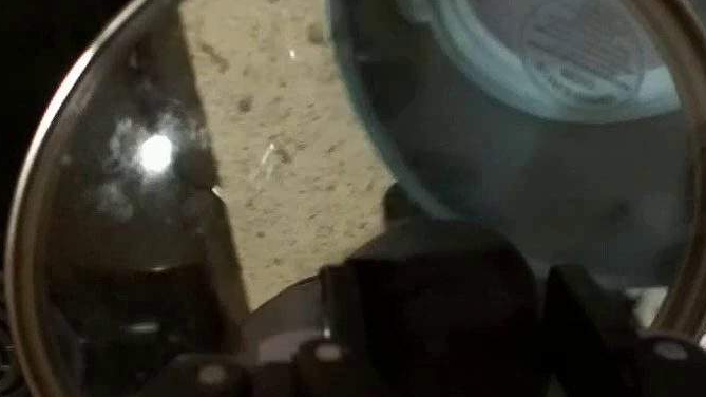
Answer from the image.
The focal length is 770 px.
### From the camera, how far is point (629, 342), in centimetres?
around 13.6 centimetres

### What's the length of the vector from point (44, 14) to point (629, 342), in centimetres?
around 30.4 centimetres

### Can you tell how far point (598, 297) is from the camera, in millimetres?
around 153 millimetres

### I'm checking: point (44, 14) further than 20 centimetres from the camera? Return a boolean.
true

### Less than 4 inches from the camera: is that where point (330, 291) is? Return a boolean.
false

